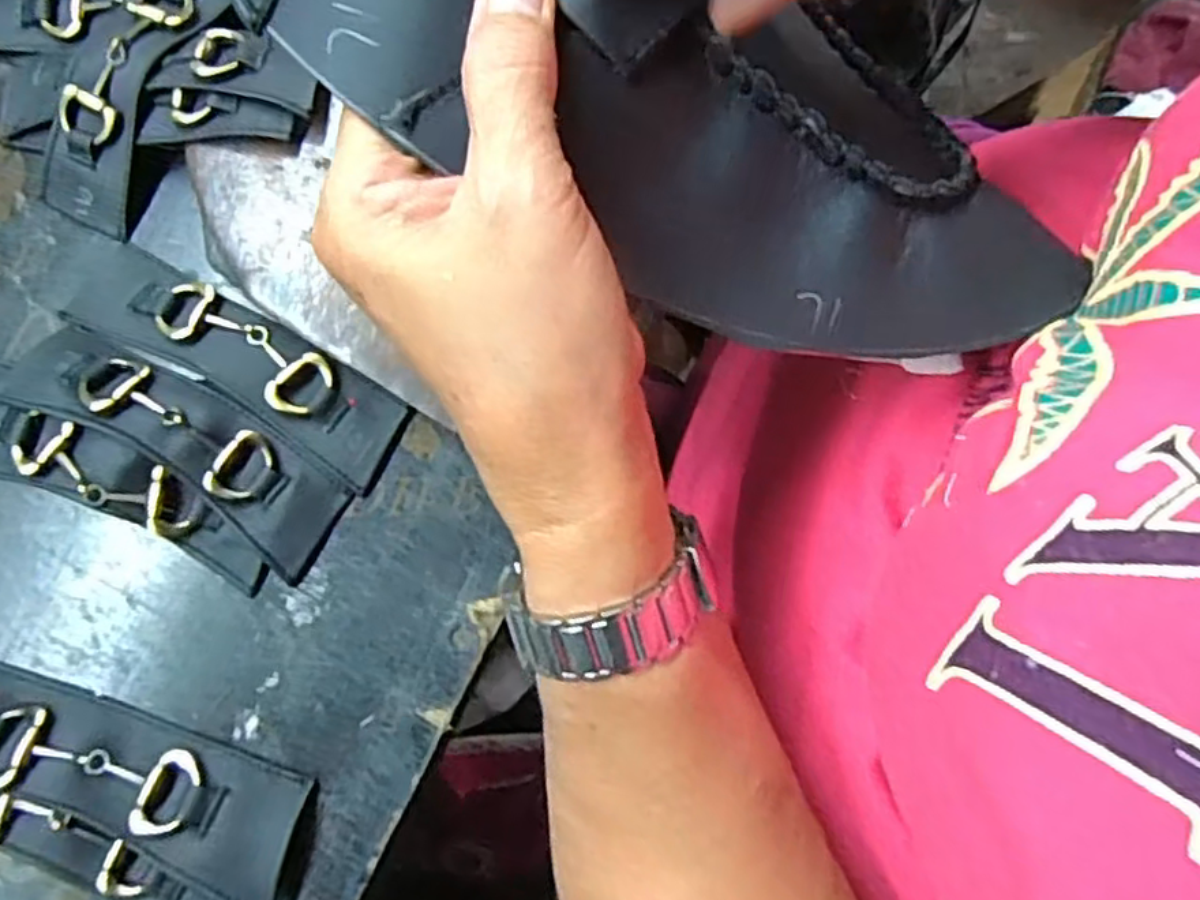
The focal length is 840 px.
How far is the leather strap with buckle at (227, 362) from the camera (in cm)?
31.4
